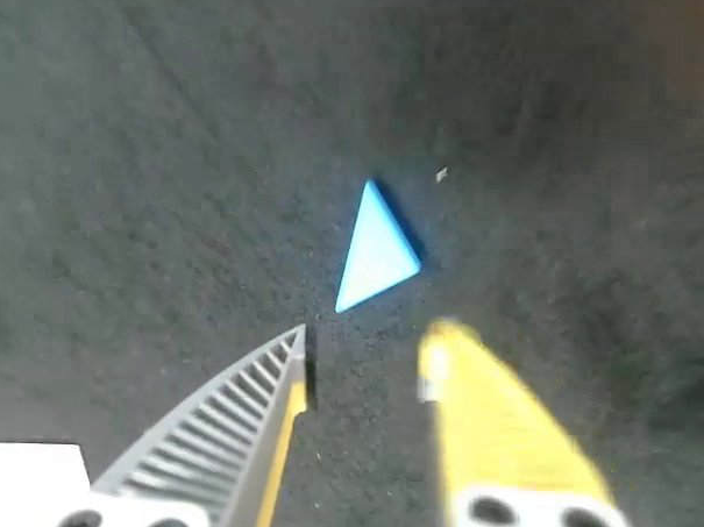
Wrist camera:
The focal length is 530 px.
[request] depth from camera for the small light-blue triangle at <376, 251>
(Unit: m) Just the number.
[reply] 0.187
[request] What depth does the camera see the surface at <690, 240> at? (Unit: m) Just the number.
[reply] 0.163
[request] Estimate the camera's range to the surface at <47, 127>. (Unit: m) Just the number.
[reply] 0.206
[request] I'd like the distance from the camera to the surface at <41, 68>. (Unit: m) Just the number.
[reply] 0.200
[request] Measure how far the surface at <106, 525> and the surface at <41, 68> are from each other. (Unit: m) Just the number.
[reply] 0.191
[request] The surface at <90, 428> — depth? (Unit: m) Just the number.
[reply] 0.244
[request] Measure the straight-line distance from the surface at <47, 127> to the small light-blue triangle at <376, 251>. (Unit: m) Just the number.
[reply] 0.140
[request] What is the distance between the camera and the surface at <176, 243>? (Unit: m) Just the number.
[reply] 0.207
